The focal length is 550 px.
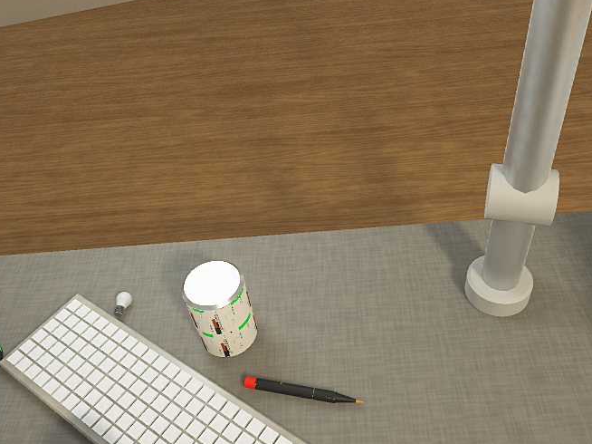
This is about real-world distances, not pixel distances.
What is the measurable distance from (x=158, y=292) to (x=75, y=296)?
11.5 centimetres

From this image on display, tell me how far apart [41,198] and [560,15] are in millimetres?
2138

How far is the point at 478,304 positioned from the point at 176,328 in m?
0.398

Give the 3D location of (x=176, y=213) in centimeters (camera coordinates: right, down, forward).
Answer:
(-44.5, -3.2, 206.5)

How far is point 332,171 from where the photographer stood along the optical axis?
2.135 m

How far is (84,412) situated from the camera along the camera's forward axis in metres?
0.658

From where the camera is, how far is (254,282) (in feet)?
2.590

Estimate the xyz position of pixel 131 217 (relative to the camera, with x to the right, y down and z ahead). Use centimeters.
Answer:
(-61.1, -1.5, 207.4)

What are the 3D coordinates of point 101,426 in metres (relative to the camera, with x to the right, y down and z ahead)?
(-0.223, 0.235, 0.644)

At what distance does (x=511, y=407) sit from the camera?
2.039 feet

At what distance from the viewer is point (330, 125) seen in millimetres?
2346

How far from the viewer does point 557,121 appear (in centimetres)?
52.4

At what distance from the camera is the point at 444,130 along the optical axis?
7.357 ft

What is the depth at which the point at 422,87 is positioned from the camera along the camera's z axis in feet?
8.117

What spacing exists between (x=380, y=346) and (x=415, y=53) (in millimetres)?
2267

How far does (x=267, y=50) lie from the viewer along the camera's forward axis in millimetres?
2860
